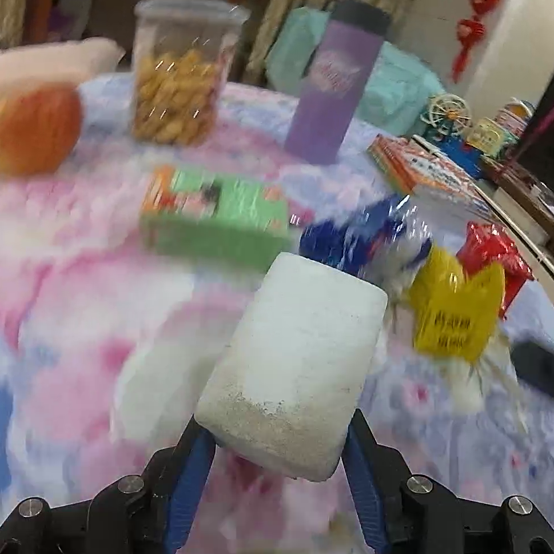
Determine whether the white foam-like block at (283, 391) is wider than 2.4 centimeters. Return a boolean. True
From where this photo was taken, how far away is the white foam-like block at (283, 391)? 10.4 centimeters.
